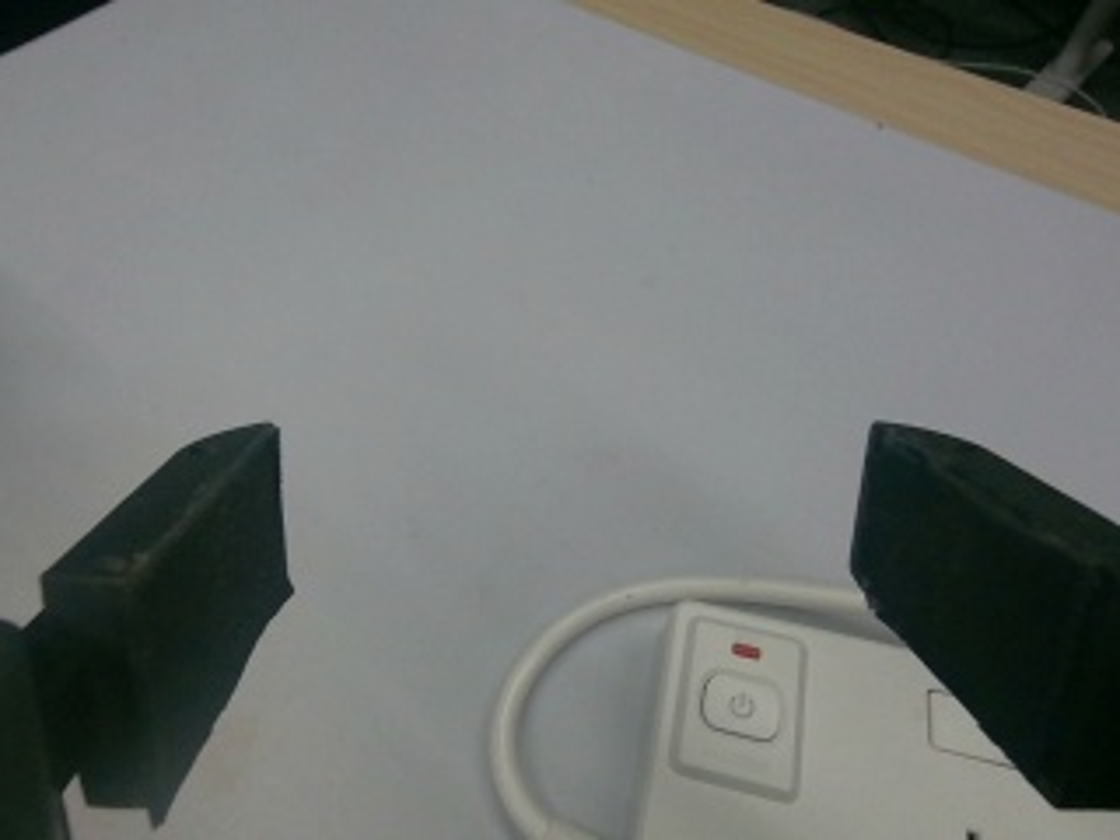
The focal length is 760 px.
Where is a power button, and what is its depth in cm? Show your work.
Pixel: (740, 698)
Endpoints: (701, 696), (782, 716)
Apparent size = √((782 - 701)² + (716 - 696)²) = 83 px
Actual size ≈ 1.9 cm
Depth = focal length × actual size / apparent size = 760 × 1.9 / 83 = 17.4 cm
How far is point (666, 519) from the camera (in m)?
0.23
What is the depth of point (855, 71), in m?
0.39
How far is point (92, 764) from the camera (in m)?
0.07
